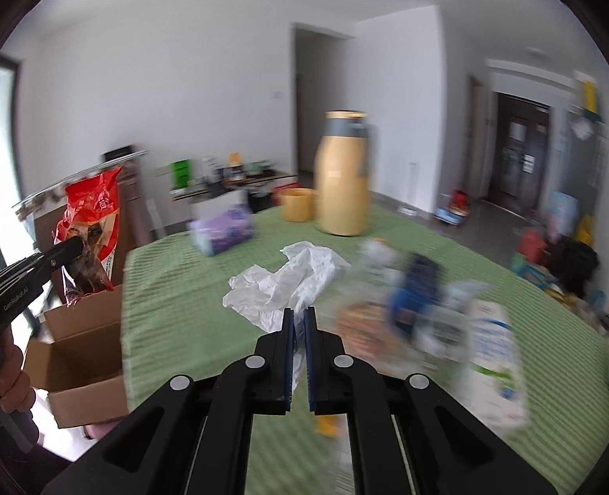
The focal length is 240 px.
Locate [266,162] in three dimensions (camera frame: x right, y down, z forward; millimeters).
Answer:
(-393, -889, 2425)

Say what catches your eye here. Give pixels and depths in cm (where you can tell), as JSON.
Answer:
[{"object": "blue carton", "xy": [415, 291], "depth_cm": 28.4}, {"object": "open cardboard box", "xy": [81, 346]}, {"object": "crumpled white tissue", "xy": [289, 279], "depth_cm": 15.4}, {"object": "tall yellow thermos", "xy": [343, 177], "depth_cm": 54.8}, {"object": "white milk carton", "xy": [494, 366], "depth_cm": 18.5}, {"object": "green checked tablecloth", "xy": [183, 291], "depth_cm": 41.8}]

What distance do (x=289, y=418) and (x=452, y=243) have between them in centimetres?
58.9

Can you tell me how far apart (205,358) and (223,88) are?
2.62 meters

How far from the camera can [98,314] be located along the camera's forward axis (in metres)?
0.40

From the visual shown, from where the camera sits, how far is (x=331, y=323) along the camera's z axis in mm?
355

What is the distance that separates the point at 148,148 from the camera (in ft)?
6.15

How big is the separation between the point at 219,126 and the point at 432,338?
8.602 feet

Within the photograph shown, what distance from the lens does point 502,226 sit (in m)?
2.64

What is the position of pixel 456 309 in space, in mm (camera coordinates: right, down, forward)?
(204, 81, 271)

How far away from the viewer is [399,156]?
2.76 metres

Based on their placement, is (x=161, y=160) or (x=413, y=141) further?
(x=413, y=141)

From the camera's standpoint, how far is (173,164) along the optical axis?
204.1 cm

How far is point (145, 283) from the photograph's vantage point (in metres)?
0.43

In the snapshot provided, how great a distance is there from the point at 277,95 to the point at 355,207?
8.260 feet

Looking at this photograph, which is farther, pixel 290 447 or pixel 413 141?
pixel 413 141

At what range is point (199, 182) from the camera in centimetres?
222.7

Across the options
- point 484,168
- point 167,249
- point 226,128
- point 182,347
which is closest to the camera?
point 182,347
